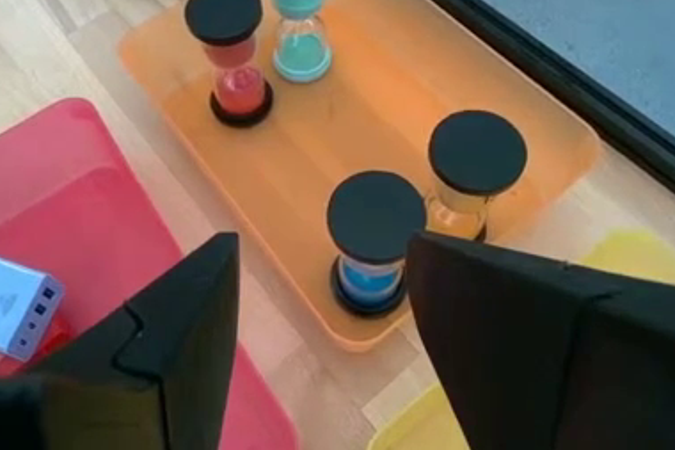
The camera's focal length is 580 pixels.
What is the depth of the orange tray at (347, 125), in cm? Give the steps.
Real span ≈ 20.0 cm
Edges: (232, 205), (457, 25)
Apparent span = √((457 - 232)² + (205 - 25)²) = 288 px
Distance from the camera = focal length · real span / apparent span = 580 · 20.0 / 288 = 40.3 cm
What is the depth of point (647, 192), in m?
0.368
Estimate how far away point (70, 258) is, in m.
0.382
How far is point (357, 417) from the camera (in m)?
0.320
